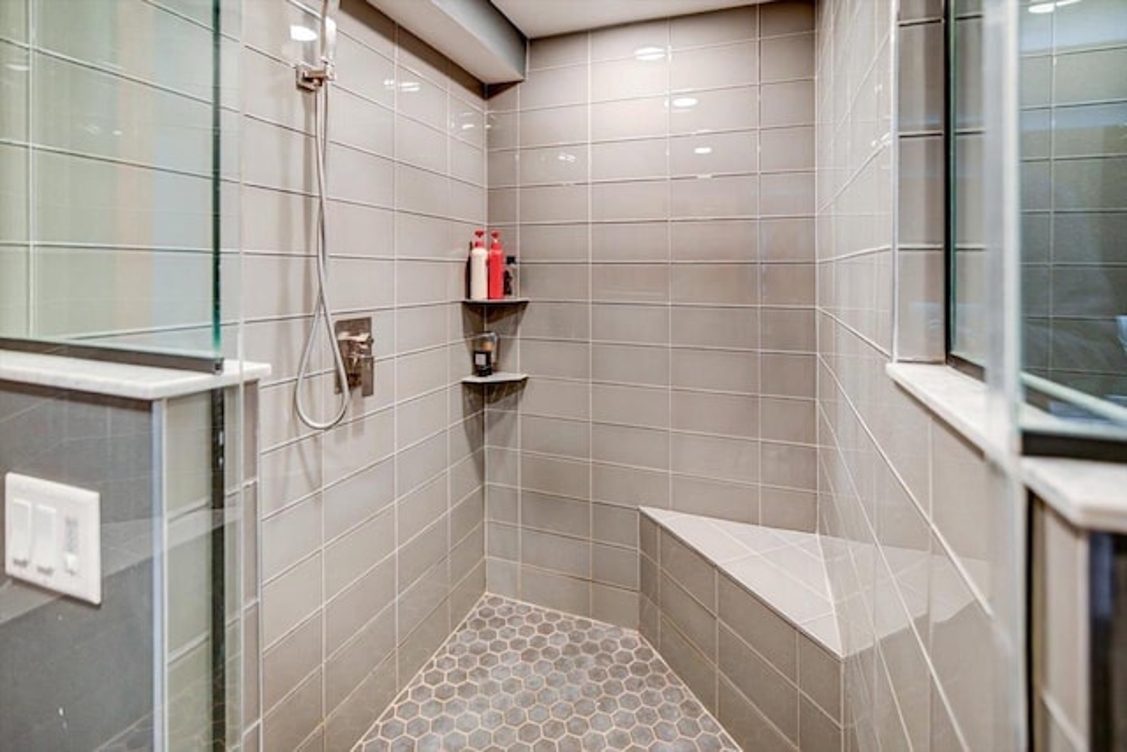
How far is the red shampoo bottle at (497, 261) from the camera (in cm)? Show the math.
Endpoints: (495, 230), (495, 300)
Real span ≈ 27.8 cm
Span in pixels = 300 - 230 = 70 px
Focal length ≈ 580 px
Distance from the camera = focal length * real span / span in pixels = 580 * 27.8 / 70 = 230.3 cm
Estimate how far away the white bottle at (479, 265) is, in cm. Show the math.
Endpoints: (478, 229), (478, 300)
Real span ≈ 28.4 cm
Span in pixels = 300 - 229 = 71 px
Distance from the camera = focal length * real span / span in pixels = 580 * 28.4 / 71 = 232.0 cm
